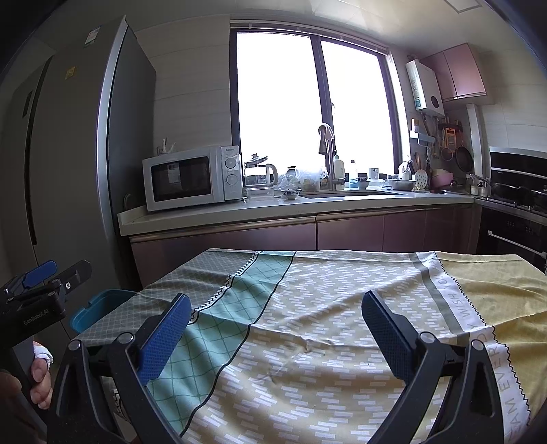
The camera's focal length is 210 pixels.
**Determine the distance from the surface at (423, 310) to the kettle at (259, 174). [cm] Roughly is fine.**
They're about 111 cm apart.

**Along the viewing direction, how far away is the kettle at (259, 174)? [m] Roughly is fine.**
Roughly 1.20 m.

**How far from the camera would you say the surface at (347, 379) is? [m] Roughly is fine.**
Approximately 0.16 m.

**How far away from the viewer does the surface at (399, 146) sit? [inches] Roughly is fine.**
Roughly 61 in.

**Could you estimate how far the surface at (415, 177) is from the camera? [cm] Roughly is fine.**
It's roughly 141 cm from the lens.

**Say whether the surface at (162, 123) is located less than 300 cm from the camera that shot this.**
yes

